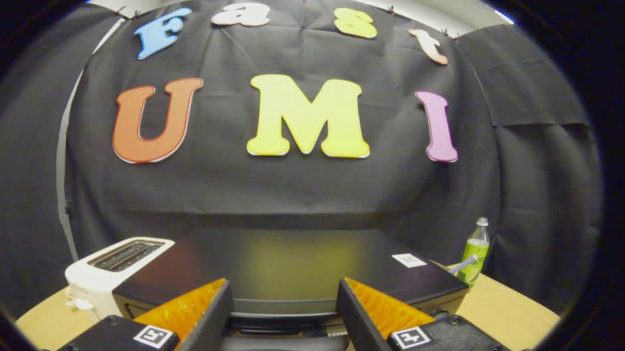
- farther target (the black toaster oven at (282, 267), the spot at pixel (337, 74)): the spot at pixel (337, 74)
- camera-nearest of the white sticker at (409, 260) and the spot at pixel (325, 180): the white sticker at (409, 260)
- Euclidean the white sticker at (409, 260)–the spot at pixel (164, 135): 25.3 inches
